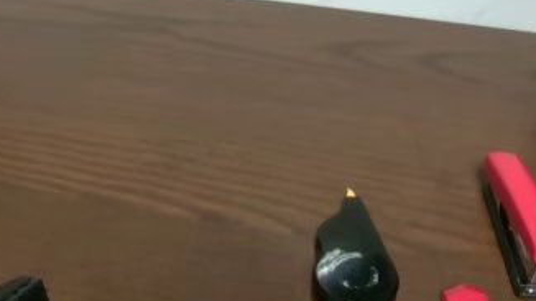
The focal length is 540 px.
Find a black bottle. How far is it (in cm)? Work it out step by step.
Position in the image: (354, 273)
Edges: (313, 279), (383, 246)
Apparent size = sqrt((383 - 313)**2 + (279 - 246)**2) = 77 px
Physical size ~ 4.2 cm
Distance from the camera = focal length * physical size / apparent size = 540 * 4.2 / 77 = 29.5 cm
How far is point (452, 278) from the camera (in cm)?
30.7
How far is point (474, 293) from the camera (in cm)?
28.4
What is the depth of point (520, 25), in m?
0.593
